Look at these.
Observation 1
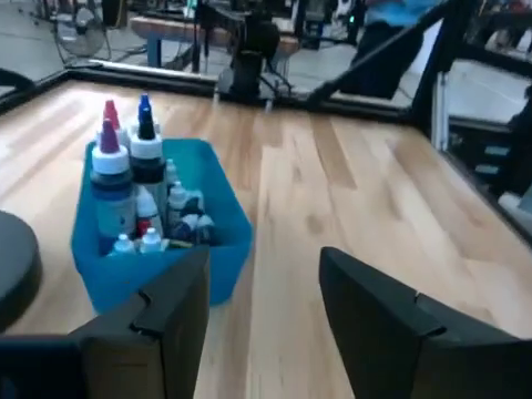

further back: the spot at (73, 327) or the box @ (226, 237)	box @ (226, 237)
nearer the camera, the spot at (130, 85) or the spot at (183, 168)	spot at (183, 168)
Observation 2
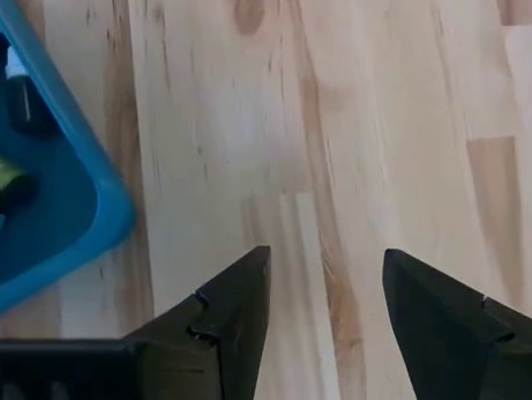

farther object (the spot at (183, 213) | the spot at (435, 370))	spot at (183, 213)
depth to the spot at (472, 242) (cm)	20.1
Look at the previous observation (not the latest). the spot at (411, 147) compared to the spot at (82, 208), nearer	spot at (82, 208)
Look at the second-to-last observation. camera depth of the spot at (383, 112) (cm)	78.0
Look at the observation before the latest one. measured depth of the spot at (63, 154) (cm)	45.5
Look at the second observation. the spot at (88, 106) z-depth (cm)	20.7
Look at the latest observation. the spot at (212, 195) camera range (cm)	20.2
